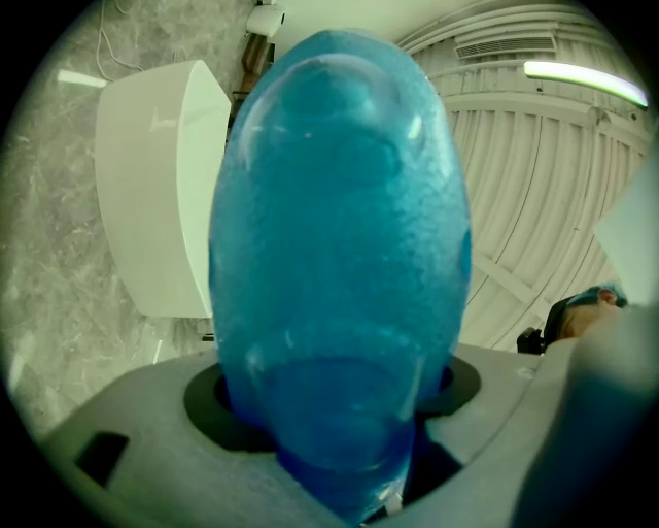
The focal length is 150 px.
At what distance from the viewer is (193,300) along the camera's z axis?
29.52 inches

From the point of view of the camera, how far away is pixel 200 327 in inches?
64.21

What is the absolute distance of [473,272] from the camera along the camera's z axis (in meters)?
1.327

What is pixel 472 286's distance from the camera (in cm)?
133.6

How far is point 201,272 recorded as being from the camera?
0.746 m

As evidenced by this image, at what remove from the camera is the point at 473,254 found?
4.387ft

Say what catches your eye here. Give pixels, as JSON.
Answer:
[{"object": "bathtub", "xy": [155, 187]}, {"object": "blue bottle", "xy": [340, 259]}]
